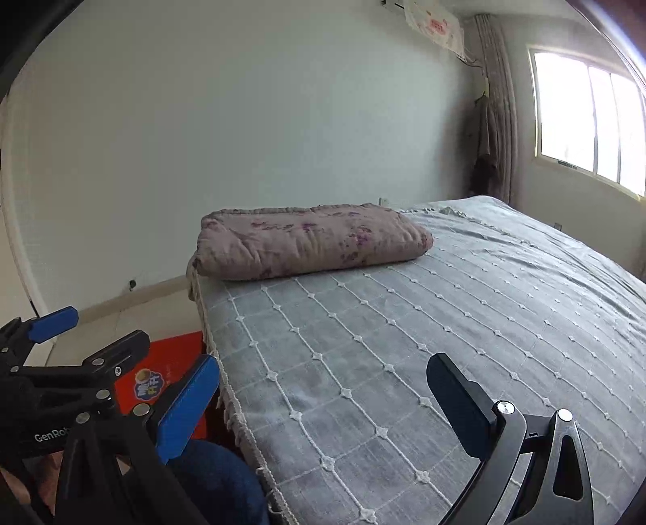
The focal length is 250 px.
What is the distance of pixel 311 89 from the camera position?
3.716ft

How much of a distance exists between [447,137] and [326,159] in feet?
4.424

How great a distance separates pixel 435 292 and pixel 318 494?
39.0 centimetres

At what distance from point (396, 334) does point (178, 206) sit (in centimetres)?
126.1

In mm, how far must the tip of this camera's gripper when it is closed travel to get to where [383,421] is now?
164

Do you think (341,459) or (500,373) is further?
(500,373)

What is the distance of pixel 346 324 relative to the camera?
14.45 inches

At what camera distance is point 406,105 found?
1.475 metres

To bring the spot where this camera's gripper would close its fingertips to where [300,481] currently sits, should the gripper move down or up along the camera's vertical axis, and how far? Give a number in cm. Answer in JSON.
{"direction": "down", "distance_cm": 14.8}

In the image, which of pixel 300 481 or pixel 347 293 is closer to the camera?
pixel 300 481

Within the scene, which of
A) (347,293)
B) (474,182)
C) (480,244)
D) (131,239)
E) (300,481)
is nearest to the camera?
(300,481)

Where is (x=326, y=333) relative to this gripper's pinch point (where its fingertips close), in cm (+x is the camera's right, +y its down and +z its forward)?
(0.0, 3.8, 22.2)

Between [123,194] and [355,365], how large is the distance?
53.47 inches

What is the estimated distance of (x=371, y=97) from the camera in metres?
1.324

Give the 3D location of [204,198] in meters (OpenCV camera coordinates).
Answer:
(-0.649, -0.442, 1.167)

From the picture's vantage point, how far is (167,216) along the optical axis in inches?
43.42

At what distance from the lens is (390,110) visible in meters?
1.440

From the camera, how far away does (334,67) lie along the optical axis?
3.628 ft

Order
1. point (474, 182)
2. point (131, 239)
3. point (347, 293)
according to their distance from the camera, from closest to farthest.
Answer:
point (347, 293) < point (131, 239) < point (474, 182)

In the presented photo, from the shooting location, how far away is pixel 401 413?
0.238m

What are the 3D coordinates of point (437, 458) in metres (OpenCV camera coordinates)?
(0.112, 0.179, 0.185)

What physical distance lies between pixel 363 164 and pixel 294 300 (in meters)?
1.443

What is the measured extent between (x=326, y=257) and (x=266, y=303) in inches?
5.40

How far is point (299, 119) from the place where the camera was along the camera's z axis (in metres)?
1.205

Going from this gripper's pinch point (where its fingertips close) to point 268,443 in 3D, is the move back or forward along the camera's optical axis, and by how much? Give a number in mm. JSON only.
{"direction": "forward", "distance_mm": 78}

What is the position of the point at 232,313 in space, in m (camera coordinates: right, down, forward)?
(-0.151, 0.052, 0.384)

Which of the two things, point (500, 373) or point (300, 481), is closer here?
point (300, 481)
